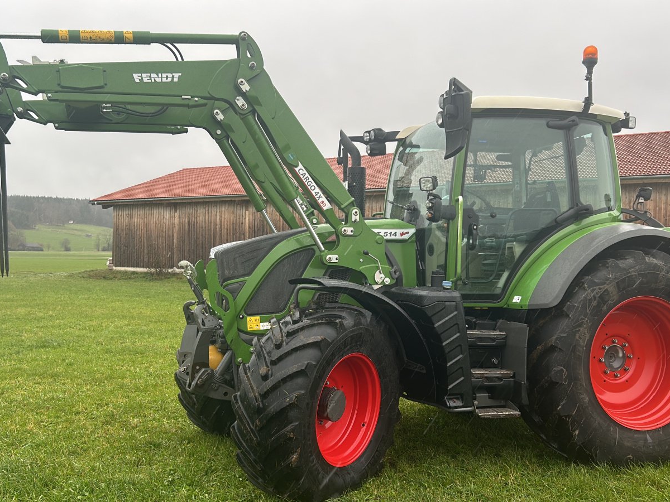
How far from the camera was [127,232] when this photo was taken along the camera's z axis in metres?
26.2

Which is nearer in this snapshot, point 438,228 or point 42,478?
point 42,478

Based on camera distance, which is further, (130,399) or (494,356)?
(130,399)

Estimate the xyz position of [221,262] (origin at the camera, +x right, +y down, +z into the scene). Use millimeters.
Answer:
(-852, 86, 4324)

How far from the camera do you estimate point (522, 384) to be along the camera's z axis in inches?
161

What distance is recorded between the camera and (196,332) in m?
4.47

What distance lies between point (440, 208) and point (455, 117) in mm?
679

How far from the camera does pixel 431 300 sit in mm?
3899

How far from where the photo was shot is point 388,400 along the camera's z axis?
381 cm

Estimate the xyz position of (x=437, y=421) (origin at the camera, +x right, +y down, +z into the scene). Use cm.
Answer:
(90, 151, 516)

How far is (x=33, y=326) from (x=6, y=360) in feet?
10.4

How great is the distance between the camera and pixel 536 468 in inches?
161

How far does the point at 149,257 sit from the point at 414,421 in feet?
73.5

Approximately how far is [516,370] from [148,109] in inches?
125

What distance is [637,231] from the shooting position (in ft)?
14.4

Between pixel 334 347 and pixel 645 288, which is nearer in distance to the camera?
pixel 334 347

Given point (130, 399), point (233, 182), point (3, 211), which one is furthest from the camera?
point (233, 182)

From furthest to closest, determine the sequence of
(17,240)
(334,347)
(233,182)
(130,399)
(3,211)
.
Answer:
(17,240), (233,182), (130,399), (3,211), (334,347)

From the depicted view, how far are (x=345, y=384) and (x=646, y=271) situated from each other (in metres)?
2.32

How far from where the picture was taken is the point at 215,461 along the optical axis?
411 cm

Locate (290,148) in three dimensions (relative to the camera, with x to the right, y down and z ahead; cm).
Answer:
(-33, -76, 426)

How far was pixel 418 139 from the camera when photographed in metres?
5.03

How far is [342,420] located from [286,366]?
0.75m
